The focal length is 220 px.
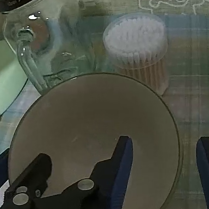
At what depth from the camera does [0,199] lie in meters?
0.21

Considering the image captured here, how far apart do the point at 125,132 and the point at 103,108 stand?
2.5 centimetres

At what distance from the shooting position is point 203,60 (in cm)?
23.1

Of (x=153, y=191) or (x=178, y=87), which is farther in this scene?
(x=178, y=87)

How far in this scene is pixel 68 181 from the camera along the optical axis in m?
0.17

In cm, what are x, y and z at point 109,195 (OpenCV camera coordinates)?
(0.0, 3.4, 7.8)

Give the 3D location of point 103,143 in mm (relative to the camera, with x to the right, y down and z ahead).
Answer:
(-1, 31, 175)

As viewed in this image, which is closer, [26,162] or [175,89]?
[26,162]

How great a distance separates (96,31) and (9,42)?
146mm

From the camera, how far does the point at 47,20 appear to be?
17.7 centimetres

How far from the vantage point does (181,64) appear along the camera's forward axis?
0.779ft

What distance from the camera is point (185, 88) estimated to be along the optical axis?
219 mm

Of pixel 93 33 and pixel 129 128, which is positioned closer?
pixel 129 128

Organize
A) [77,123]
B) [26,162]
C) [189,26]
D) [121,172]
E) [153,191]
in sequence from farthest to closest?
[189,26], [77,123], [26,162], [153,191], [121,172]

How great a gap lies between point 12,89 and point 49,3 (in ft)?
0.51

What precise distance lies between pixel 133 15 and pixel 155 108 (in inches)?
3.95

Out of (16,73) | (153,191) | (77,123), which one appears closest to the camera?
(153,191)

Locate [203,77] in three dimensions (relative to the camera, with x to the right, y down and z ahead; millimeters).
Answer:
(107, -29, 219)

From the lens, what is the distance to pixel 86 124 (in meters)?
0.18

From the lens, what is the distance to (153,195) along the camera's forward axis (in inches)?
4.57

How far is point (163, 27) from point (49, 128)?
0.13 metres

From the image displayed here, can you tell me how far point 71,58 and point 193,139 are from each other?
0.464ft

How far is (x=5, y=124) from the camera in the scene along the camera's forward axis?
27.1 cm
